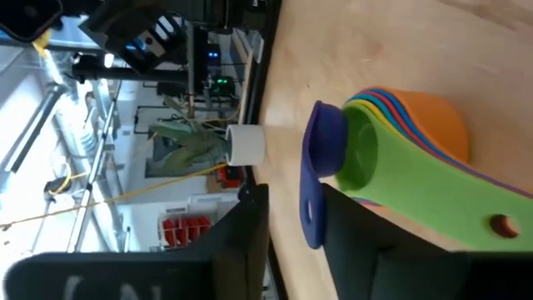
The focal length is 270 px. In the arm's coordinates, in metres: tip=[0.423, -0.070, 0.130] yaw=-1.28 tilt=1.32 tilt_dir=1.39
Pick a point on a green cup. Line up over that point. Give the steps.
Green cup: pixel (366, 158)
Spot straight below the gripper: (448, 195)
Error right in the picture: about -0.057 m
Error up in the picture: about 0.022 m
Picture right, in the arm's axes = (cos(yaw), sin(yaw)) = (cos(-1.28), sin(-1.28)) = (0.287, -0.958)
Picture up, in the arm's axes = (-sin(yaw), cos(yaw)) = (0.958, 0.287)
Move = error right * picture right + error up * picture up = -0.057 * (0.287, -0.958) + 0.022 * (0.958, 0.287) = (0.005, 0.061) m
New position = tip + move = (0.423, -0.070) + (0.005, 0.061) = (0.428, -0.009) m
Length of the move = sqrt(0.005^2 + 0.061^2) = 0.061 m
Lined up before the move (within 0.02 m)? 0.061 >= 0.02, so no
